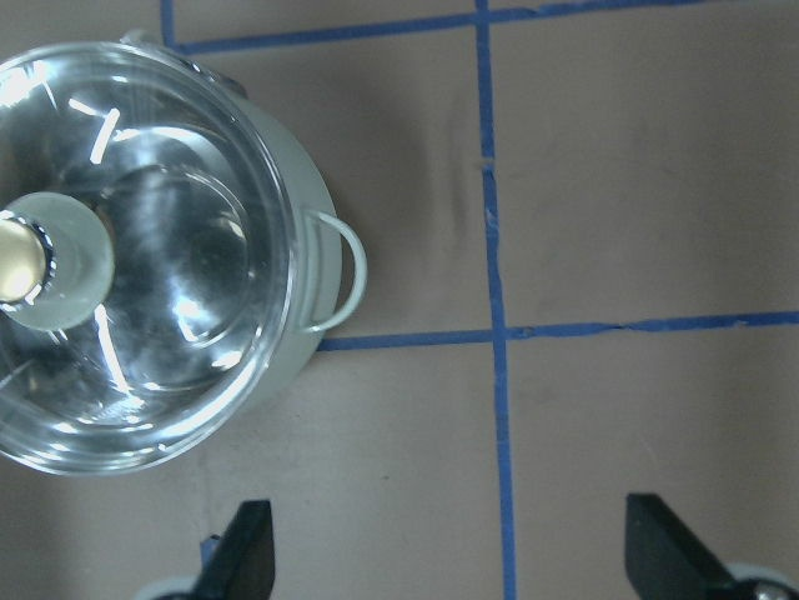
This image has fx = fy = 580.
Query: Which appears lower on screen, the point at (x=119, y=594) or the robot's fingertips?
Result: the point at (x=119, y=594)
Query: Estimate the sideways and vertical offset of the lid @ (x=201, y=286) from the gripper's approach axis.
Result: left by 6.1 inches / up by 1.5 inches
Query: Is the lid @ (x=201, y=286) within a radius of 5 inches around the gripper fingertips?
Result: no
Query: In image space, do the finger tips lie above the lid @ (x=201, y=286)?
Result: no
